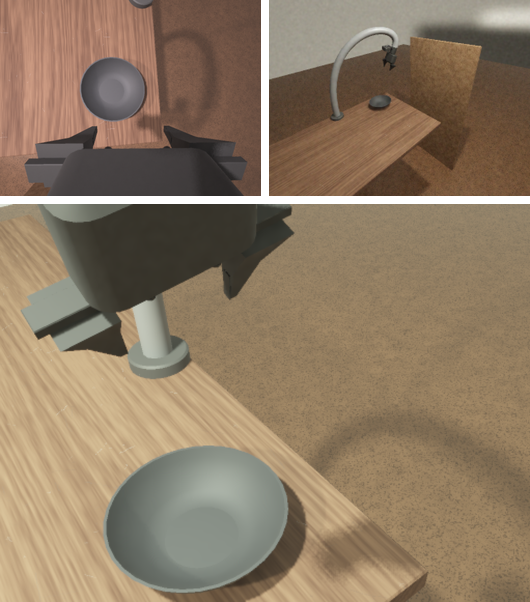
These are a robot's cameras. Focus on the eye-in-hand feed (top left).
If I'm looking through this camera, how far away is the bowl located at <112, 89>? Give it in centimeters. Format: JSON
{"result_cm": 43.4}

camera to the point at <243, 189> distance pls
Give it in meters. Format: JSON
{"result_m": 1.605}

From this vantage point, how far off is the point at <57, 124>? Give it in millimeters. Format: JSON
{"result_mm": 391}

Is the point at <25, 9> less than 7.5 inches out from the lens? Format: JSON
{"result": false}

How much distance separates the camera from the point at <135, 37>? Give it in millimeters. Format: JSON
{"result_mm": 474}

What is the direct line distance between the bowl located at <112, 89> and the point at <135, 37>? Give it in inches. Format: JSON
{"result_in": 7.3}

